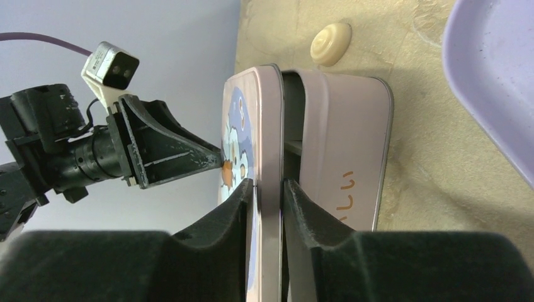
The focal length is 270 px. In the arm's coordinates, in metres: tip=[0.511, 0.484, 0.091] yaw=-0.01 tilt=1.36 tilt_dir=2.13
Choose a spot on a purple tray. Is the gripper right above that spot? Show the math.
Purple tray: at (488, 39)
Spot straight below the gripper: (369, 182)
Offset right in the image ≈ 0.077 m
Offset up in the image ≈ 0.058 m
Image right, in the arm's axes = (cos(yaw), sin(yaw)) = (cos(-0.01), sin(-0.01)) = (1.000, -0.010)
Image up, in the arm's axes = (-sin(yaw), cos(yaw)) = (0.010, 1.000)
Move = offset right × image right + offset up × image up = 0.077 × (1.000, -0.010) + 0.058 × (0.010, 1.000) = (0.078, 0.057) m
Target = tip + move = (0.511, 0.484) + (0.078, 0.057) = (0.589, 0.541) m
Distance to move = √(0.078² + 0.057²) = 0.097 m
Lined up (within 0.02 m)? 0.097 ≥ 0.02, so no
